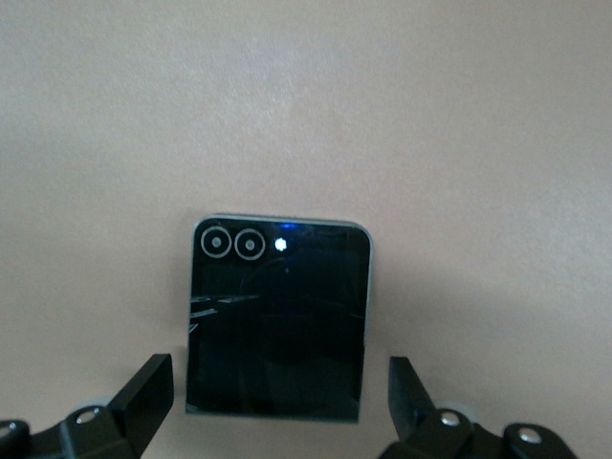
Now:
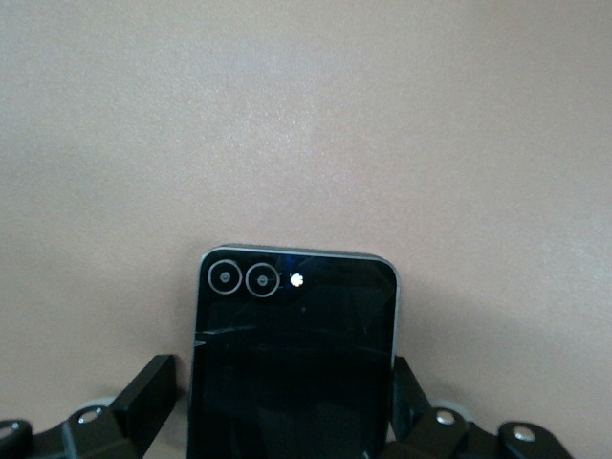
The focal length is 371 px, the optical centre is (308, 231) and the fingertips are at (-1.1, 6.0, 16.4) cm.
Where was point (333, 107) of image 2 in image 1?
[310, 84]
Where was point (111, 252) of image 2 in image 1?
[111, 223]
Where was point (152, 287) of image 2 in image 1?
[150, 254]
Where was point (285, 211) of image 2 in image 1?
[268, 182]
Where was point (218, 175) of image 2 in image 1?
[206, 150]
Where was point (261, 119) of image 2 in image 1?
[243, 97]
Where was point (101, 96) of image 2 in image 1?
[94, 78]
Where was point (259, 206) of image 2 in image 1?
[244, 178]
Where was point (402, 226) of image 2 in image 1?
[374, 193]
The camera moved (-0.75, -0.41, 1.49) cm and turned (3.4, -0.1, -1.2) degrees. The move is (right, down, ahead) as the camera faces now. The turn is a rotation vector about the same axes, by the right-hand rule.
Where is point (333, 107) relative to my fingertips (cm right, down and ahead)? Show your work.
Match in image 1: (310, 84)
Lens distortion: small
Corrected for the turn = (310, 84) rotated by (-3.4, 0.1, 1.2) degrees = (313, 109)
Disparity in x = 313 - 333 = -20 px
Pixels from centre = 313 - 308 = 5 px
Depth = (focal length * move right - pixels from centre * move ahead) / disparity = (371 * (-0.75) - 5 * 1.49) / (-20) = (-278.25 - 7.45) / (-20) = -285.7 / (-20) = 14.3 cm
Right of the camera = (x - centre x) * depth / focal length = (333 - 308) * 14.3 / 371 = 1.0 cm
Down from the camera = (y - centre y) * depth / focal length = (107 - 231) * 14.3 / 371 = -4.8 cm
From the fingertips = (right, down, depth) - fingertips = (1.0, -4.8, 14.3) - (-1.1, 6.0, 16.4) = (2.1, -10.8, -2.1) cm
Between the fingers? no
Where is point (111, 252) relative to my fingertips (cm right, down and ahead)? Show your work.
Match in image 1: (111, 223)
Lens distortion: small
Corrected for the turn = (111, 223) rotated by (-3.4, 0.1, 1.2) degrees = (112, 241)
Disparity in y = 241 - 252 = -11 px
Pixels from centre = 241 - 231 = 10 px
Depth = (focal length * move down - pixels from centre * move ahead) / disparity = (371 * (-0.41) - 10 * 1.49) / (-11) = (-152.11 - 14.9) / (-11) = -167.01 / (-11) = 15.2 cm
Right of the camera = (x - centre x) * depth / focal length = (111 - 308) * 15.2 / 371 = -8.1 cm
Down from the camera = (y - centre y) * depth / focal length = (252 - 231) * 15.2 / 371 = 0.9 cm
From the fingertips = (right, down, depth) - fingertips = (-8.1, 0.9, 15.2) - (-1.1, 6.0, 16.4) = (-7.0, -5.1, -1.2) cm
Between the fingers? no
